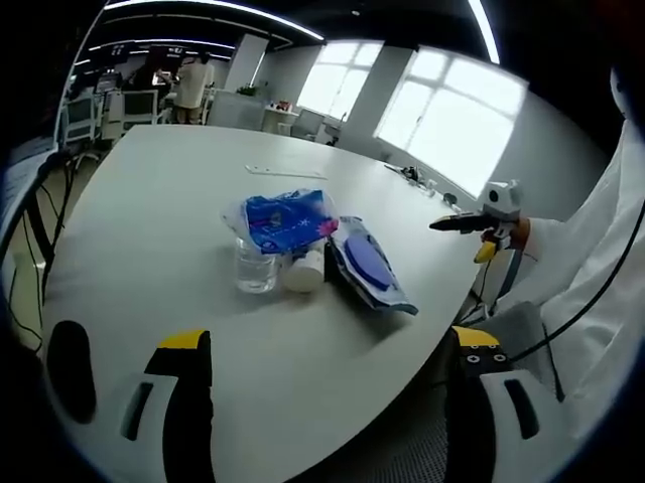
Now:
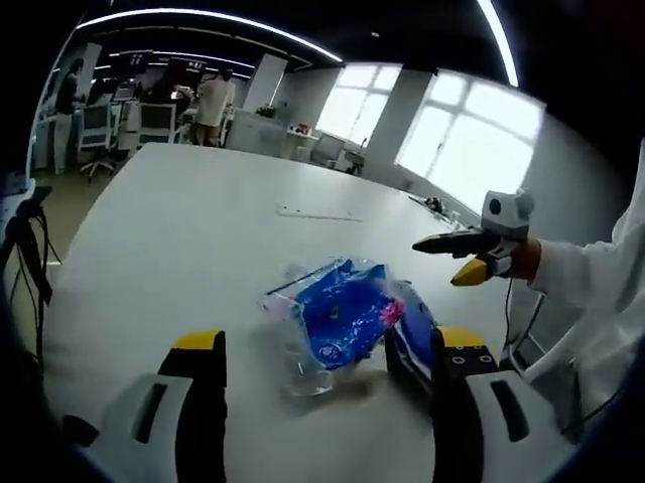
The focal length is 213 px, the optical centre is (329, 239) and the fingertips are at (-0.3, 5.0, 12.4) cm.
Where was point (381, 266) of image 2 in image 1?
[319, 192]
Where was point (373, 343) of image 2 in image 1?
[309, 247]
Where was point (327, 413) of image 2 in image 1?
[272, 310]
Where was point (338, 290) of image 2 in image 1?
[279, 203]
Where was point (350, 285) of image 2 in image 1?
[291, 202]
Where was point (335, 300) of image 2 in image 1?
[275, 208]
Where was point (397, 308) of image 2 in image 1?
[333, 224]
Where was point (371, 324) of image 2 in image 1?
[306, 230]
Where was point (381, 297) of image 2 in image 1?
[320, 215]
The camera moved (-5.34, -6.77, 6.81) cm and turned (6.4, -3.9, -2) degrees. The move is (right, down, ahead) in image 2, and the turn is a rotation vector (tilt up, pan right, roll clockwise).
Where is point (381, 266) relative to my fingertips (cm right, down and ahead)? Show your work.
In image 1: (319, 192)
Lens distortion: small
Corrected for the turn = (319, 192) rotated by (-6.4, 3.9, 2) degrees = (335, 216)
Disparity in y = 216 - 266 = -50 px
Pixels from centre = 216 - 239 = -23 px
Depth = (focal length * move down - pixels from centre * move ahead) / disparity = (213 * (-6.77) - (-23) * 6.81) / (-50) = (-1442.01 - (-156.63)) / (-50) = -1285.38 / (-50) = 25.7 cm
Right of the camera: about 6.4 cm
Down from the camera: about 3.3 cm
From the fingertips = (right, down, depth) - fingertips = (6.4, 3.3, 25.7) - (-0.3, 5.0, 12.4) = (6.7, -1.7, 13.3) cm
Is that point where the fingertips would close? no
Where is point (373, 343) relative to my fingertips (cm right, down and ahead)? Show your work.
In image 1: (309, 247)
Lens distortion: too large to triangulate
Depth: about 19.6 cm
Right of the camera: about 4.5 cm
Down from the camera: about 10.7 cm
From the fingertips = (right, down, depth) - fingertips = (4.5, 10.7, 19.6) - (-0.3, 5.0, 12.4) = (4.8, 5.7, 7.2) cm
Is that point where the fingertips would close? no
